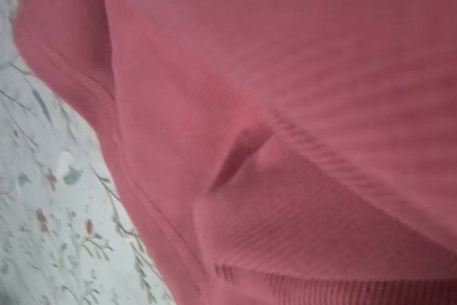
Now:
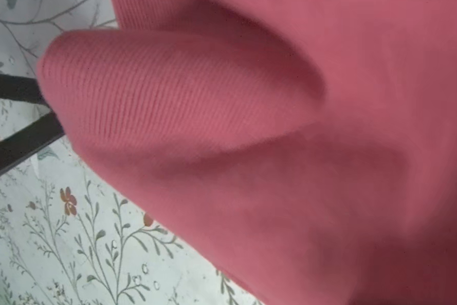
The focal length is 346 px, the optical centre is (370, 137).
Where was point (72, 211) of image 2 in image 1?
[45, 229]
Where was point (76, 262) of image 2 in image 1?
[53, 275]
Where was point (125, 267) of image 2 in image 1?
[82, 274]
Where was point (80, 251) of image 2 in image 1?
[54, 264]
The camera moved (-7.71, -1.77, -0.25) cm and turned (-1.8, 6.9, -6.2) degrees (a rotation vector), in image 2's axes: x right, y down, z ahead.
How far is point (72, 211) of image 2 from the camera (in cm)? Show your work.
In image 1: (45, 229)
Lens distortion: small, but non-square pixels can throw off triangulation
Estimated depth ≈ 22.7 cm
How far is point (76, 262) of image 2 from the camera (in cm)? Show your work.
In image 1: (53, 275)
Lens distortion: small, but non-square pixels can throw off triangulation
Estimated depth ≈ 23.2 cm
